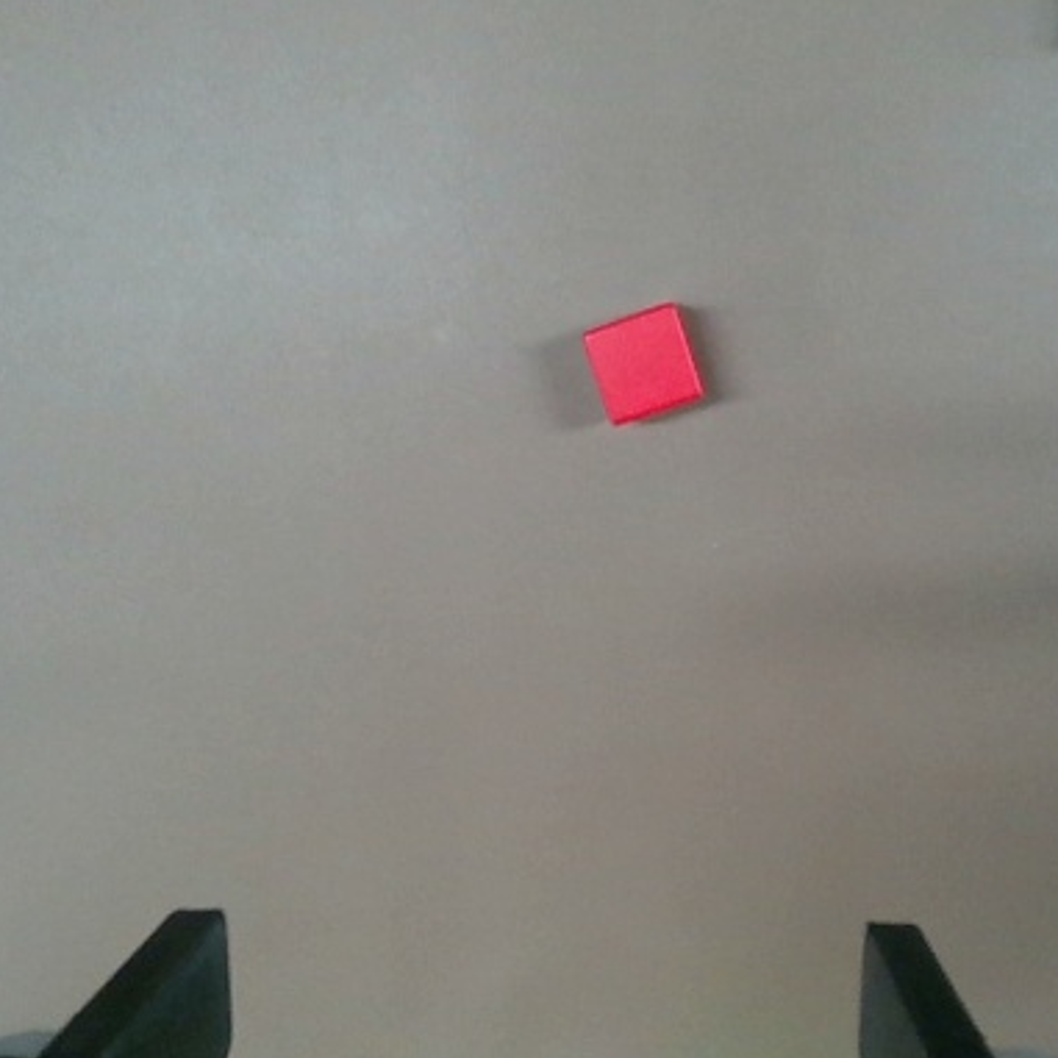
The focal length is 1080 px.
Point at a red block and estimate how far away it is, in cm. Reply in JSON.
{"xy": [640, 354], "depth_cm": 54.3}
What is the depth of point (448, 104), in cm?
56.3
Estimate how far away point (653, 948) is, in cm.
68.2
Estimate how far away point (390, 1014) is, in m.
0.703
